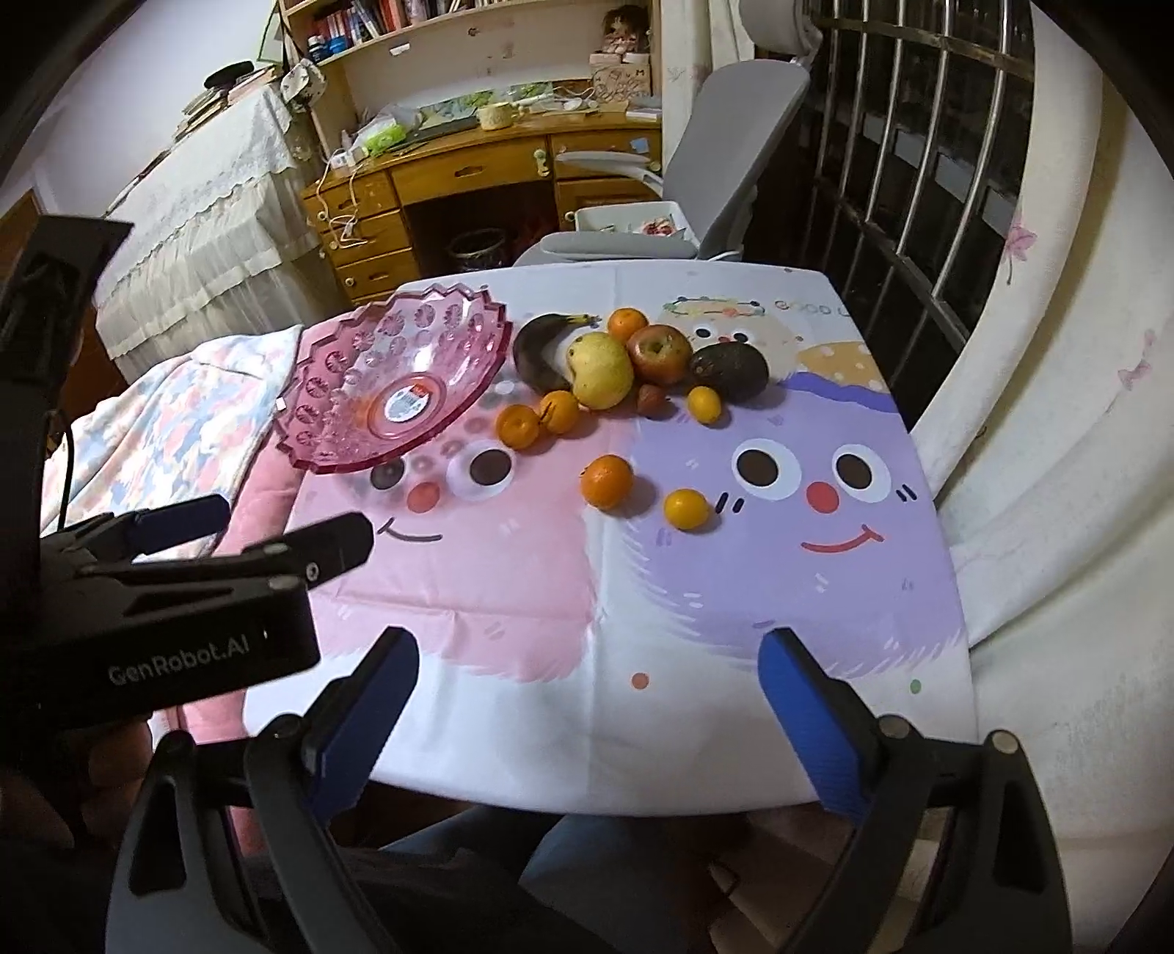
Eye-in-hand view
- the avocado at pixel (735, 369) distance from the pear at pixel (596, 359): 0.13 m
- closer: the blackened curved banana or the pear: The pear
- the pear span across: 0.05 m
